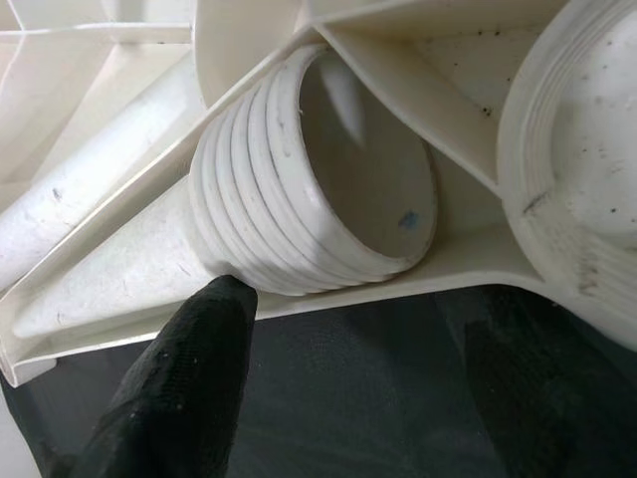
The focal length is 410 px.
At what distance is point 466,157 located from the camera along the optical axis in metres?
0.068

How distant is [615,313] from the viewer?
0.202ft

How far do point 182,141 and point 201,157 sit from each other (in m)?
0.027

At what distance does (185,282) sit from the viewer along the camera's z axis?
122 millimetres

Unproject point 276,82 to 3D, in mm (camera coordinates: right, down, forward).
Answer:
(-10, -30, 78)

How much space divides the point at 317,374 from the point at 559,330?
136 mm

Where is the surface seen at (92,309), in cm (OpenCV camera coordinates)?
(-10.0, 2.9, 17.3)

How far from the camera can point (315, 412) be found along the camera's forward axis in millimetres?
196

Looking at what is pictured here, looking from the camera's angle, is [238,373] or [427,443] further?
[427,443]

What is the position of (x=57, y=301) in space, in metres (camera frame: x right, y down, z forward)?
(-0.129, 0.029, 0.194)

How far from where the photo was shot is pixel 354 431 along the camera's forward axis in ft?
0.601

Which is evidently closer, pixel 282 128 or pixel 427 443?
pixel 282 128

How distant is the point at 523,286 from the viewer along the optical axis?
2.70 inches

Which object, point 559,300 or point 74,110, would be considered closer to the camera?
point 559,300

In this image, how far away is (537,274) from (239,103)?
6.7 centimetres

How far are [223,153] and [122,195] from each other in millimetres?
81

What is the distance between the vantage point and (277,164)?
0.075 meters

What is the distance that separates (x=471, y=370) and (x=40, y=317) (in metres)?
0.228

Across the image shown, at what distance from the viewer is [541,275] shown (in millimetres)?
66

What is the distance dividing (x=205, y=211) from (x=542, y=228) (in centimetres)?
6.8

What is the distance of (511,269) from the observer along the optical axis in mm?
70
